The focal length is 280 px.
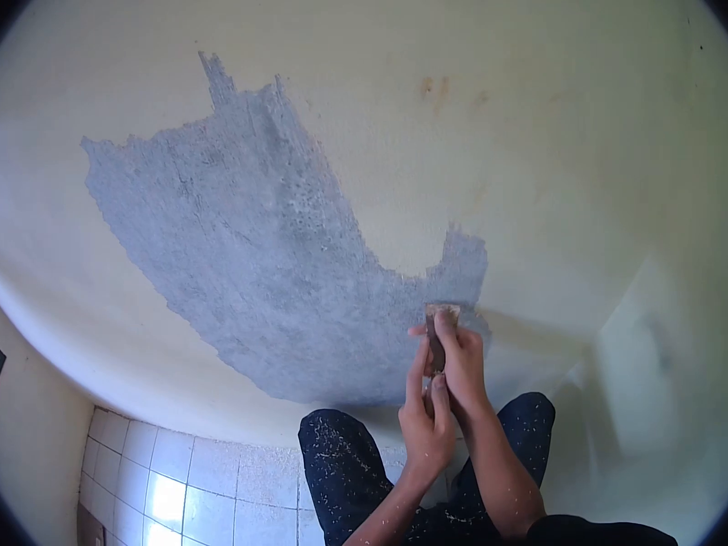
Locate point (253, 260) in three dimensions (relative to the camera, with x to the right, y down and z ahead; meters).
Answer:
(-0.134, -0.015, 0.323)

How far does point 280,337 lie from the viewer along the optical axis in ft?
1.436

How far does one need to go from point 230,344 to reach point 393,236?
0.356m

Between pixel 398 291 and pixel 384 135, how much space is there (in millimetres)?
201

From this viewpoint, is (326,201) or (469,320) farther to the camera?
(469,320)

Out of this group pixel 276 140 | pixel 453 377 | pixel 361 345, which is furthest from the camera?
pixel 361 345

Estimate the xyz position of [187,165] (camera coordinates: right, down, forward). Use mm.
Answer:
(-184, -110, 234)

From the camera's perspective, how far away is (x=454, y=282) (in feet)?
1.162

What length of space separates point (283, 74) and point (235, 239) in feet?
0.623

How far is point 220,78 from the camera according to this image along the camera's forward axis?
0.583 feet

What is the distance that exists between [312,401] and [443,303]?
1.514 feet

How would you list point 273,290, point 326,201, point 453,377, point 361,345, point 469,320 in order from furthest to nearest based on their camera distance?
point 361,345, point 469,320, point 273,290, point 453,377, point 326,201

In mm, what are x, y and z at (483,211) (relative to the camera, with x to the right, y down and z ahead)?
(129, -66, 278)

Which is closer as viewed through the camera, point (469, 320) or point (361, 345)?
point (469, 320)

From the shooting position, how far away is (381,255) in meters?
0.321

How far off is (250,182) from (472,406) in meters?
0.366

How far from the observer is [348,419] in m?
0.584

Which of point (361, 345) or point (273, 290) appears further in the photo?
point (361, 345)

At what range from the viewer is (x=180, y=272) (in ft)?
1.090

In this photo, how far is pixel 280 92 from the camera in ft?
0.639

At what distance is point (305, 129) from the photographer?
0.723 feet

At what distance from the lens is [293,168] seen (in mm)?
246

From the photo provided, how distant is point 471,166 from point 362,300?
0.219m
